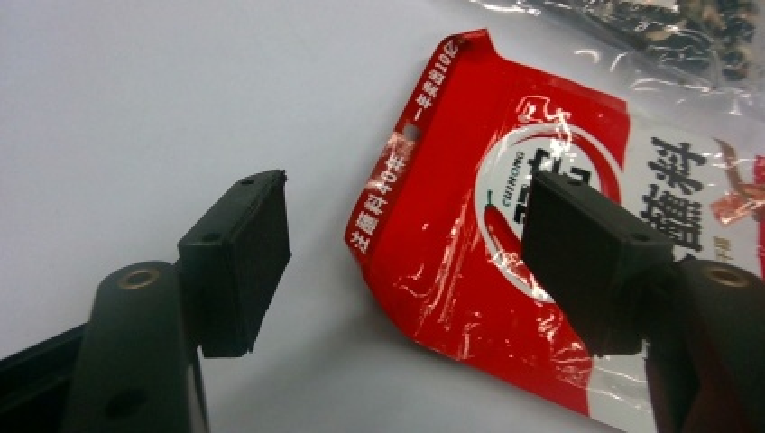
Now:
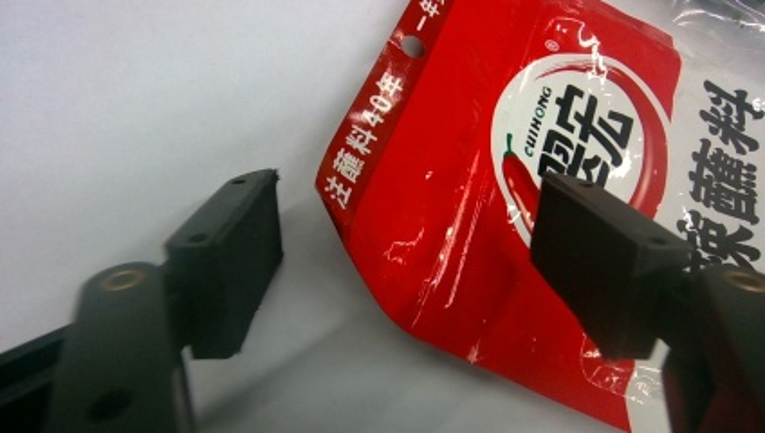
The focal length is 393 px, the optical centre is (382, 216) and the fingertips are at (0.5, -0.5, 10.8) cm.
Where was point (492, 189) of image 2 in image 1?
[476, 235]
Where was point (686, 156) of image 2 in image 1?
[637, 199]
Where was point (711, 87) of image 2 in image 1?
[658, 142]
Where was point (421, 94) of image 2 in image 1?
[419, 167]
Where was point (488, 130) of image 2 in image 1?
[472, 189]
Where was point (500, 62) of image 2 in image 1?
[482, 135]
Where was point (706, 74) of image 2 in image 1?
[653, 132]
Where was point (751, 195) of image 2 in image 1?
[696, 228]
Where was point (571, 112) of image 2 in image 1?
[540, 170]
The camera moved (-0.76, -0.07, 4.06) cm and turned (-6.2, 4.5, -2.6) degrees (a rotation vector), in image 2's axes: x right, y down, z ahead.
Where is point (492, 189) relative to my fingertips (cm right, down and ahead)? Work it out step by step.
In image 1: (476, 235)
Lens distortion: small
Corrected for the turn = (476, 235) rotated by (6.2, -4.5, 2.6) degrees = (444, 196)
Shift in x = 444 - 492 = -48 px
Pixels from centre = 444 - 382 = 62 px
Depth = (focal length × move right - pixels from centre × move ahead) / shift = (393 × (-0.76) - 62 × 4.06) / (-48) = (-298.68 - 251.72) / (-48) = -550.4 / (-48) = 11.5 cm
Right of the camera = (x - centre x) × depth / focal length = (492 - 382) × 11.5 / 393 = 3.2 cm
Down from the camera = (y - centre y) × depth / focal length = (189 - 216) × 11.5 / 393 = -0.8 cm
From the fingertips = (right, down, depth) - fingertips = (3.2, -0.8, 11.5) - (0.5, -0.5, 10.8) = (2.7, -0.3, 0.7) cm
Between the fingers? maybe
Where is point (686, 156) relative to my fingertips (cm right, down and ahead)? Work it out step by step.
In image 1: (637, 199)
Lens distortion: small
Corrected for the turn = (637, 199) rotated by (6.2, -4.5, 2.6) degrees = (599, 168)
Shift in x = 599 - 686 = -87 px
Pixels from centre = 599 - 382 = 217 px
Depth = (focal length × move right - pixels from centre × move ahead) / shift = (393 × (-0.76) - 217 × 4.06) / (-87) = (-298.68 - 881.02) / (-87) = -1179.7 / (-87) = 13.6 cm
Right of the camera ≈ 10.7 cm
Down from the camera ≈ -2.1 cm
From the fingertips = (right, down, depth) - fingertips = (10.7, -2.1, 13.6) - (0.5, -0.5, 10.8) = (10.2, -1.6, 2.8) cm
Between the fingers? no
